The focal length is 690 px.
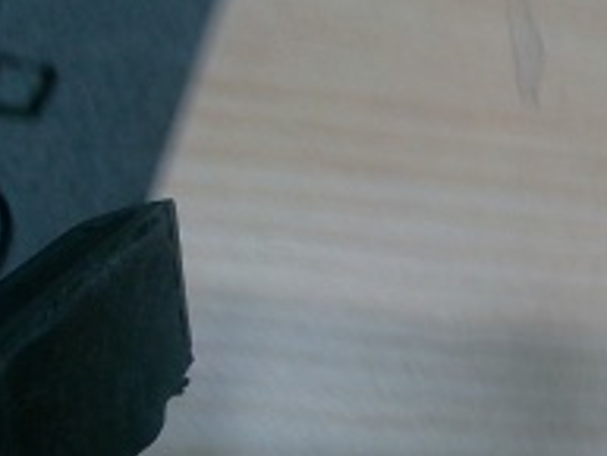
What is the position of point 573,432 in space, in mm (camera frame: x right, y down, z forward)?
(50, 38, 121)

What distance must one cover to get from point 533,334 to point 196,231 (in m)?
0.072

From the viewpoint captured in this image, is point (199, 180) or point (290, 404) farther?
point (199, 180)

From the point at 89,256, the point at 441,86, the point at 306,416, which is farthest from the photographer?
the point at 441,86

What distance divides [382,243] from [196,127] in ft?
0.172

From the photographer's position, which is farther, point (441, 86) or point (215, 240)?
point (441, 86)

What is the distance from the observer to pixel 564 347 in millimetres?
131

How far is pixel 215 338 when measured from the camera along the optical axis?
13.3cm

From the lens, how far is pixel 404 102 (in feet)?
0.563

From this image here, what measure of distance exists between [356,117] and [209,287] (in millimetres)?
57

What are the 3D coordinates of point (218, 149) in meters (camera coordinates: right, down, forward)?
(-0.018, -0.018, 0.160)

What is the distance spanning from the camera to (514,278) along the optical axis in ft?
0.461

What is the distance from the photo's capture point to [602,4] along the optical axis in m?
0.201

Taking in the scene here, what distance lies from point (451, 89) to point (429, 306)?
6.6cm

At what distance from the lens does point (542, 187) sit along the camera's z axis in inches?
6.12

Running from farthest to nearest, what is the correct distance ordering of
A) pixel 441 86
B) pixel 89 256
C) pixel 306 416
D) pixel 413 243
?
pixel 441 86 > pixel 413 243 > pixel 306 416 > pixel 89 256

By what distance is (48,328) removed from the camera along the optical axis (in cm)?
6.9

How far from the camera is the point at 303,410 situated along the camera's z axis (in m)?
0.125

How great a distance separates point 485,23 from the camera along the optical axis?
0.193 metres

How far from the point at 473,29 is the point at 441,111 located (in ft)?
0.121

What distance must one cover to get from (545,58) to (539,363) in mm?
96

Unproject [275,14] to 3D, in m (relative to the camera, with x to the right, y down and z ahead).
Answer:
(-0.007, -0.059, 0.191)
